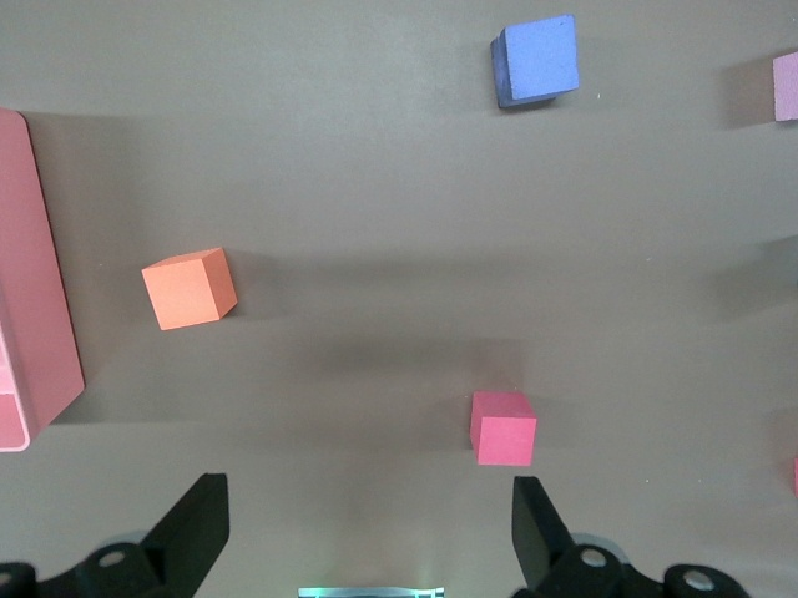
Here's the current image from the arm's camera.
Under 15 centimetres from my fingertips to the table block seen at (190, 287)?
No
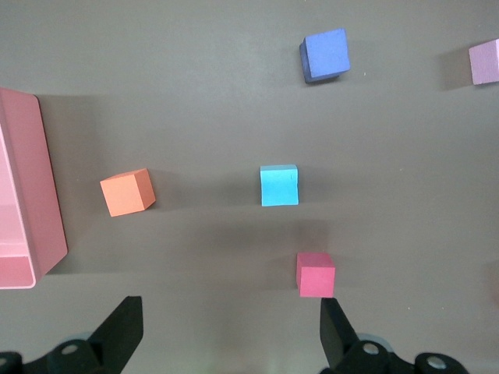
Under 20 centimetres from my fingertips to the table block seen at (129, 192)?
No
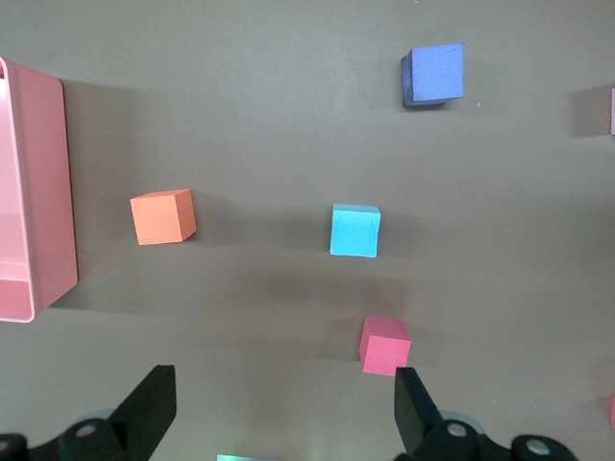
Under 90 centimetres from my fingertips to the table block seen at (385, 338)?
Yes
